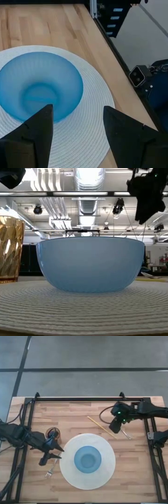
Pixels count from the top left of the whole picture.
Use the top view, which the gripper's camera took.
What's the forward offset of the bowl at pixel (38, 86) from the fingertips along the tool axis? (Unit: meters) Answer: 0.256 m
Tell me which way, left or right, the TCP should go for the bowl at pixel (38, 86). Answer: left
